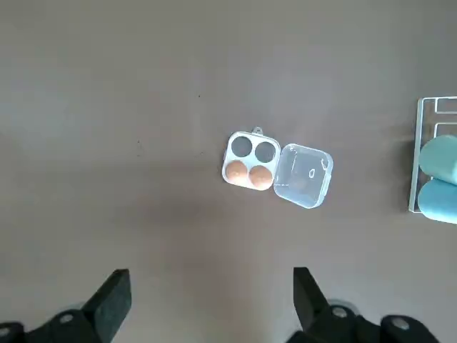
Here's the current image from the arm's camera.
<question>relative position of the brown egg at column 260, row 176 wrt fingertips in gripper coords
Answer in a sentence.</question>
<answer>Measured from the fingertips in the gripper frame, the brown egg at column 260, row 176 lies 7 centimetres to the right, 0 centimetres up and 37 centimetres forward.</answer>
